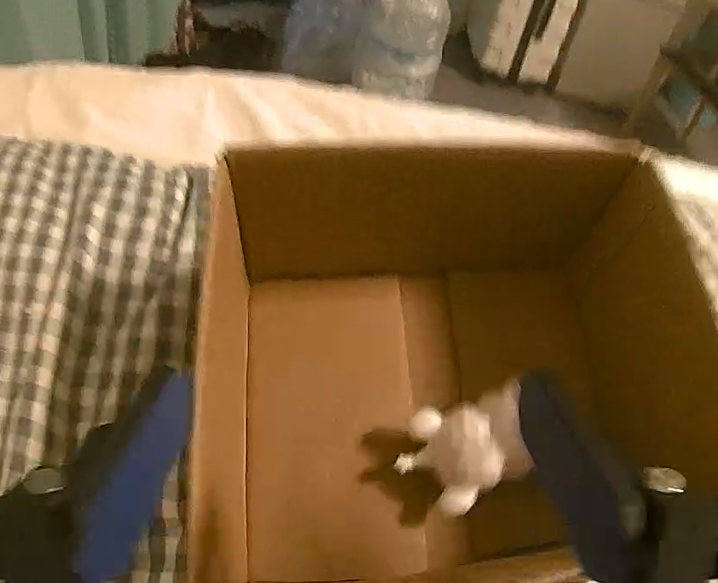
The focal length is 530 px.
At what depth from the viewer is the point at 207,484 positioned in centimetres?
17.0

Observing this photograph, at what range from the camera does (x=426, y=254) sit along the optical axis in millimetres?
299

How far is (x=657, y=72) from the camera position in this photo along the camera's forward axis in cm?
166.5

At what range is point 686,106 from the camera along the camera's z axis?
159.6 centimetres

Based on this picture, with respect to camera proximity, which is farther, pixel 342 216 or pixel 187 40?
pixel 187 40

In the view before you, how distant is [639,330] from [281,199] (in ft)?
0.647

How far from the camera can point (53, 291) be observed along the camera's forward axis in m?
0.282

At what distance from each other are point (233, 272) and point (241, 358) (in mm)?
49

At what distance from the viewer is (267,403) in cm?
27.9

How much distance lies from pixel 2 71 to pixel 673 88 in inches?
81.63

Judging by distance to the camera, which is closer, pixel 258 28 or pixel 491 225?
pixel 491 225

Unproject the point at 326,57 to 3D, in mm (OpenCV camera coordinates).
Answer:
(-114, -802, 1682)

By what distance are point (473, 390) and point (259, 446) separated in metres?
0.121

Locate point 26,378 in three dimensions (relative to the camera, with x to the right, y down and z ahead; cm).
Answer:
(-18.8, 5.4, 25.3)

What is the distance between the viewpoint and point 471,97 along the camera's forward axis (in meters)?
1.812

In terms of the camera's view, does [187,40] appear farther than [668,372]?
Yes

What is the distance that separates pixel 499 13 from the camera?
1.645 m

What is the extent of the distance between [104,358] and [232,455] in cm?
11.0

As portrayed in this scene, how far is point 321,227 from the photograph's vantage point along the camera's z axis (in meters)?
0.268

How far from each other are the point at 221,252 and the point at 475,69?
6.492 ft

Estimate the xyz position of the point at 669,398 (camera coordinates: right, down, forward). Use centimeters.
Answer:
(15.2, 5.7, 22.4)
